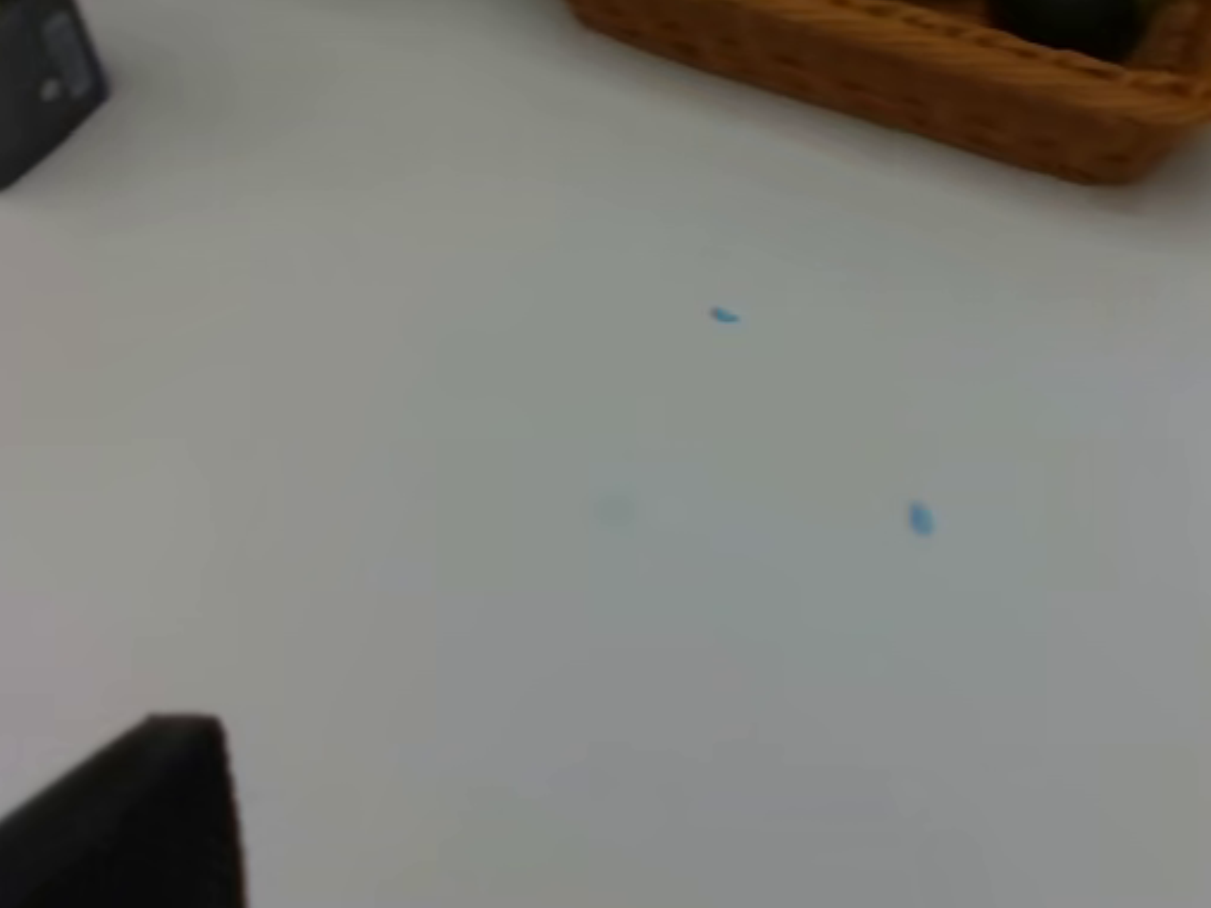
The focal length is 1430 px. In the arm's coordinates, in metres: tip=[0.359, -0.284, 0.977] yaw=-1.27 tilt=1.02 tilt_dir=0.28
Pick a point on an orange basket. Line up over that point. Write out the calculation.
Orange basket: pixel (885, 56)
Spot straight below the gripper: below the image
Gap right in the image ≈ 0.054 m
Gap up in the image ≈ 0.345 m
Image right, in the arm's axes = (cos(yaw), sin(yaw)) = (cos(-1.27), sin(-1.27)) = (0.296, -0.955)
Image up, in the arm's axes = (-sin(yaw), cos(yaw)) = (0.955, 0.296)
Move = gap right × image right + gap up × image up = 0.054 × (0.296, -0.955) + 0.345 × (0.955, 0.296) = (0.345, 0.051) m
Goal = tip + move = (0.359, -0.284) + (0.345, 0.051) = (0.704, -0.233) m
Length of the move = √(0.345² + 0.051²) = 0.349 m
Lined up to begin with (within 0.02 m)? 0.349 ≥ 0.02, so no
